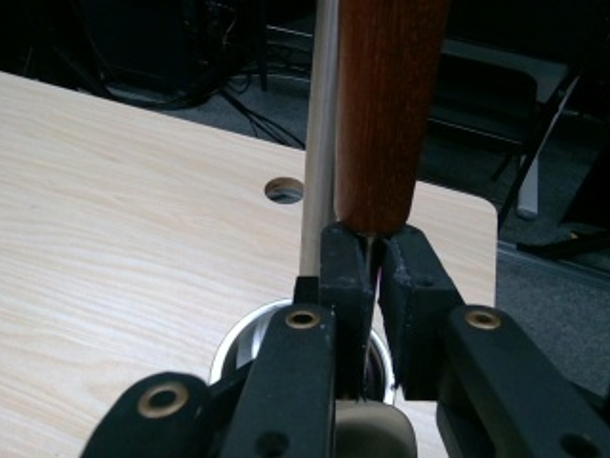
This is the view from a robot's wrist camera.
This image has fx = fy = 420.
**Question:** How far away does the point at [187, 260] sit from the point where this was shot, in cm?
**Answer:** 41.7 centimeters

**Question:** In this picture, how far from the camera is the point at [380, 212], in cm?
**Answer:** 9.2 centimeters

**Question:** Less than 5 centimeters between the lens and the point at [414, 268]? (yes/no)
**Answer:** No

**Question:** how far away is the point at [111, 77] from the camera in this shot
[cm]
**Answer:** 172.0 centimeters

**Question:** Distance of the point at [286, 83] from camera < 120 centimeters? (yes/no)
**Answer:** No

